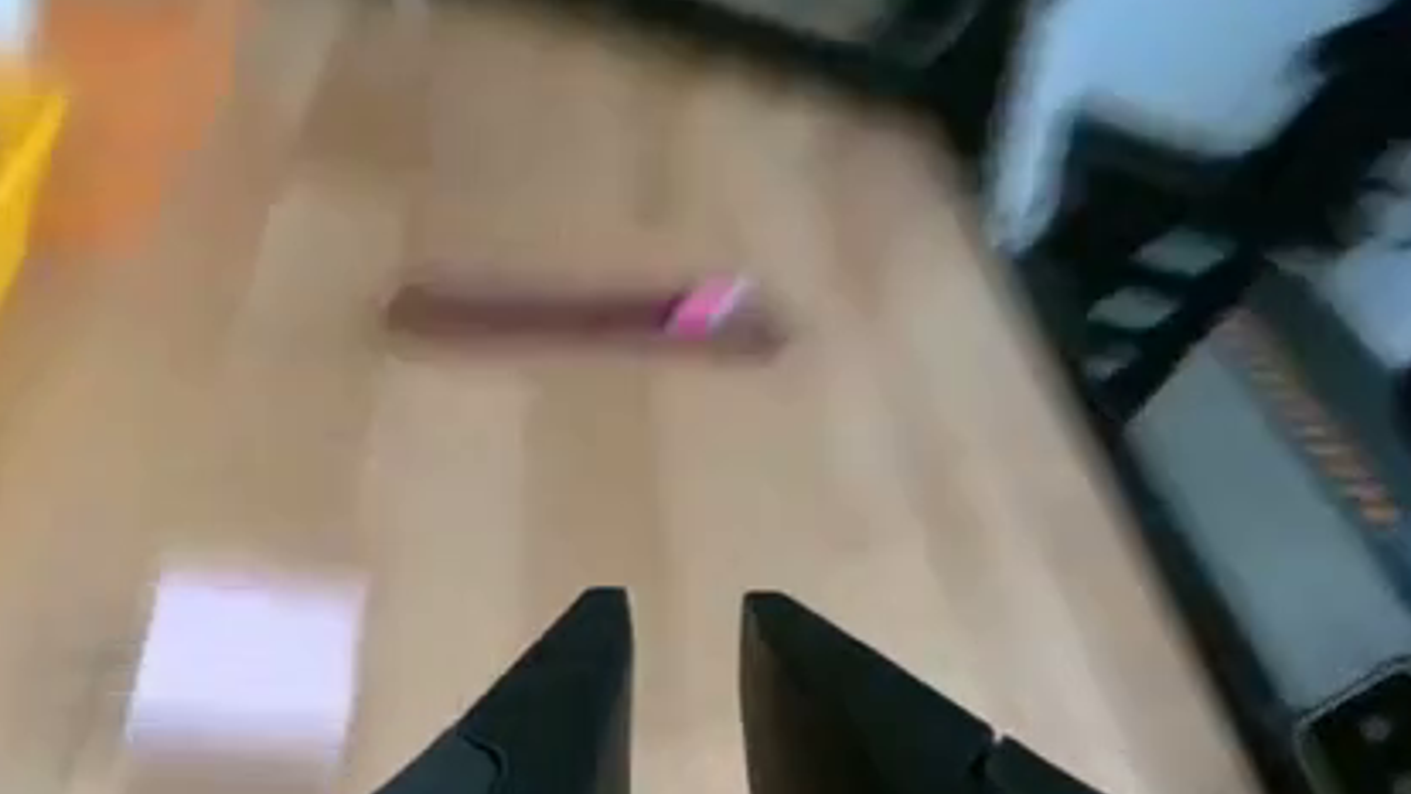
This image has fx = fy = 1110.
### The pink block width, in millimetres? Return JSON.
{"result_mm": 41}

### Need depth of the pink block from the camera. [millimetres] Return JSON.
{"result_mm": 218}

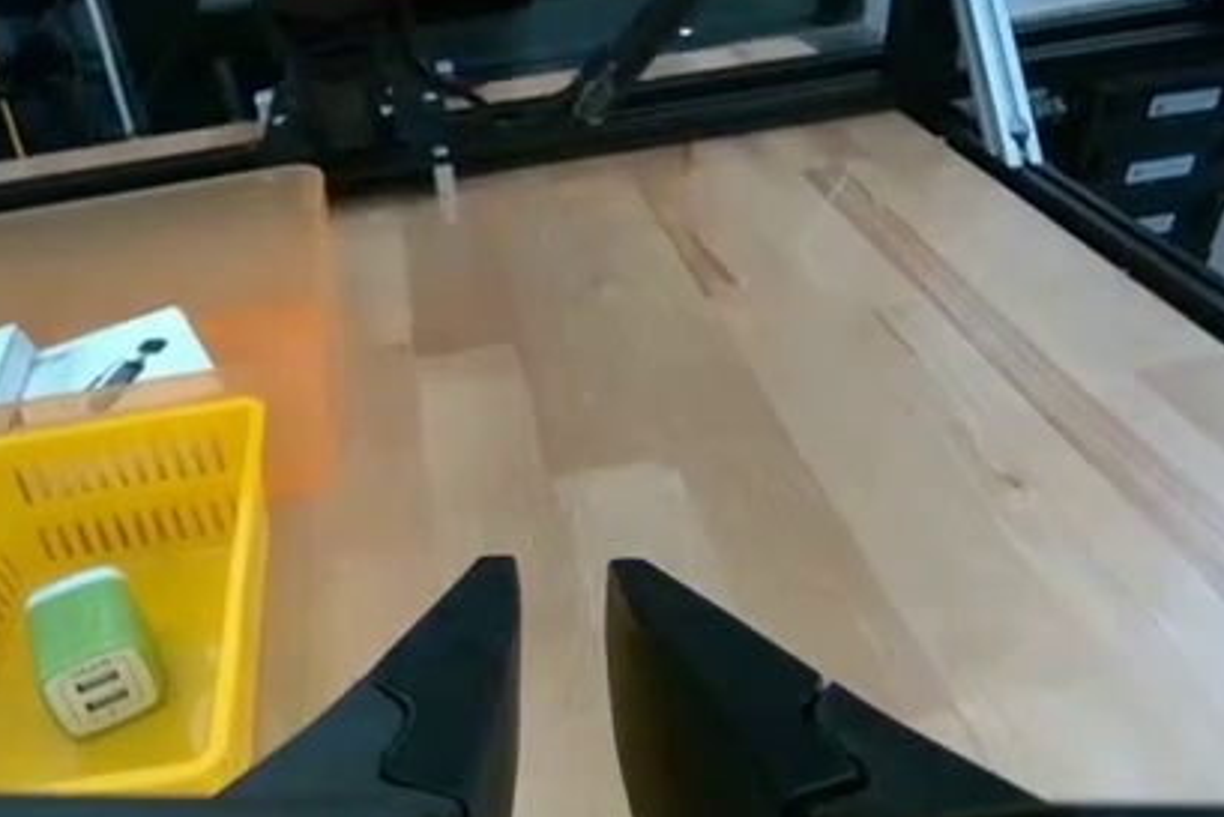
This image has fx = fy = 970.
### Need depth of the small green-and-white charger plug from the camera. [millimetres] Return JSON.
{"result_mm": 278}

